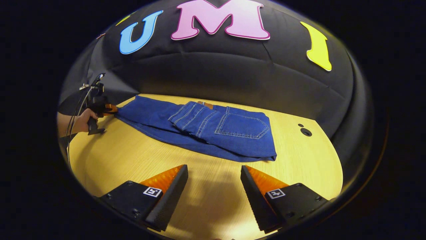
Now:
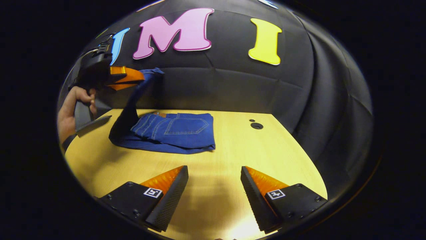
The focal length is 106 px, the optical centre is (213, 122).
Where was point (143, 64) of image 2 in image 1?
[184, 46]
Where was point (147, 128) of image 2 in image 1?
[191, 120]
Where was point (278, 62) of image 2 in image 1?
[330, 69]
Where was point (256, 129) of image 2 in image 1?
[306, 136]
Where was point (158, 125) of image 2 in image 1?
[206, 119]
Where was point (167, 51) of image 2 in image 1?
[216, 35]
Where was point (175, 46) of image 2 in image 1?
[228, 30]
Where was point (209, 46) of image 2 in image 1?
[268, 37]
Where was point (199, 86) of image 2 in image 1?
[252, 78]
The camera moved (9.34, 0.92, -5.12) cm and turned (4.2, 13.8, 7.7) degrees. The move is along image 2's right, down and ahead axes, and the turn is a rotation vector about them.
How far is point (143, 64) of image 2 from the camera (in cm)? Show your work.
In image 1: (184, 46)
Lens distortion: too large to triangulate
Depth by eye ≈ 32.7 cm
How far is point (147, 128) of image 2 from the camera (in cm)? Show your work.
In image 1: (191, 120)
Lens distortion: too large to triangulate
Depth by eye ≈ 29.8 cm
